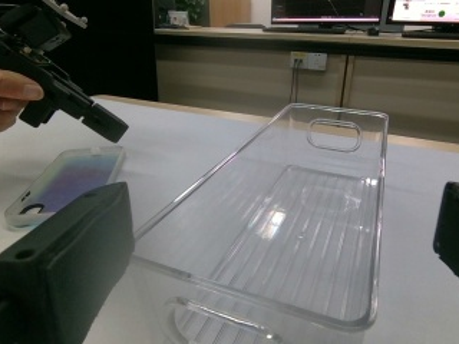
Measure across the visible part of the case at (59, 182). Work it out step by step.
Physical size ≈ 14.7 cm
Edge pixels: (4, 213), (121, 149)
Size in pixels = sqrt((121 - 4)^2 + (213 - 149)^2) = 133 px
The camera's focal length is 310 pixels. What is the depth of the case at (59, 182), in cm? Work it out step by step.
Distance = focal length * physical size / size in pixels = 310 * 14.7 / 133 = 34.3 cm
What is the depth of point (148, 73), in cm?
141.2
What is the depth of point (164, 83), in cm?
177.5
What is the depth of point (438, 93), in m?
1.339
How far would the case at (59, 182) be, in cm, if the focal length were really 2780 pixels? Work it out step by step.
Distance = focal length * physical size / size in pixels = 2780 * 14.7 / 133 = 307.3 cm
